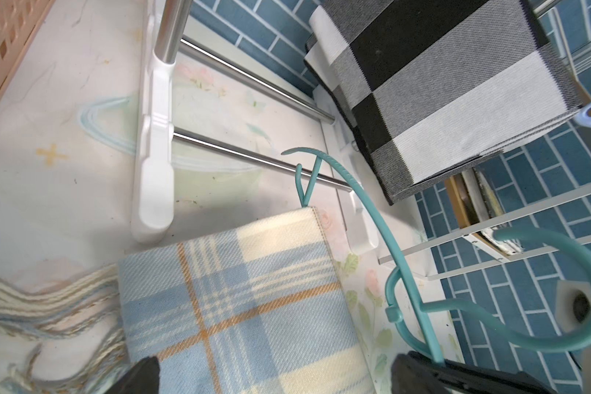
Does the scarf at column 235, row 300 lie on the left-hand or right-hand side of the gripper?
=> Left.
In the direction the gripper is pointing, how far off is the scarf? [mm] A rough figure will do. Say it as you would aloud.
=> Ninety-four millimetres.
